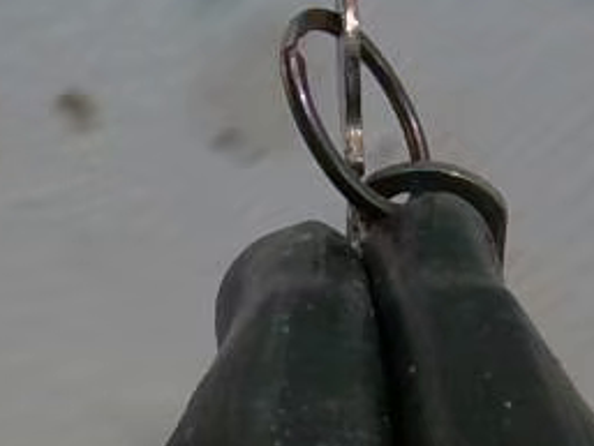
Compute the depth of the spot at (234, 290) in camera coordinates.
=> 3.4 in.
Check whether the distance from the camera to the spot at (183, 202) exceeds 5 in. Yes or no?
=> Yes.
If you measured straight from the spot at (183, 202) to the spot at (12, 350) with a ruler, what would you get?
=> 2.4 in.
